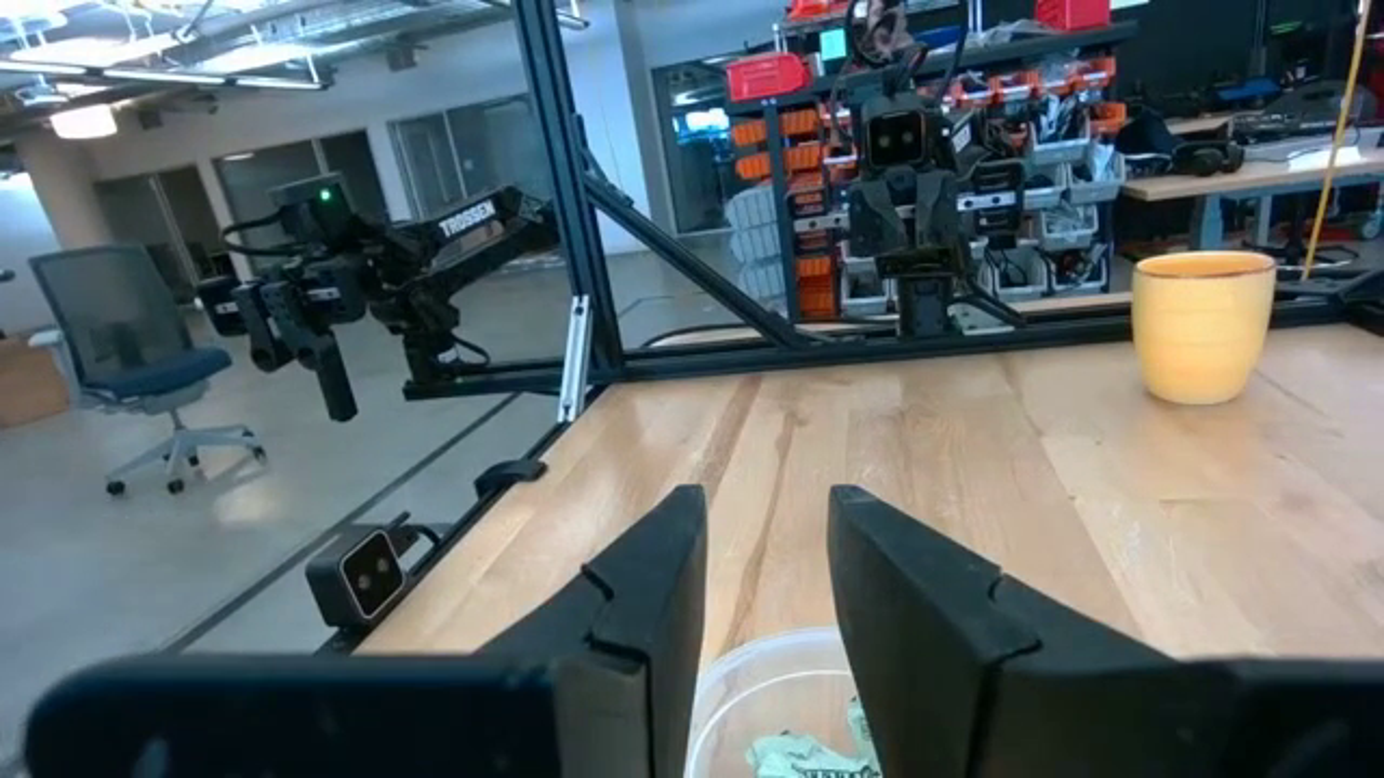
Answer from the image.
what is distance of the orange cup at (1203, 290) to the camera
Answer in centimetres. approx. 48.9 cm
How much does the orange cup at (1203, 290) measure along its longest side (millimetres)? approx. 119 mm
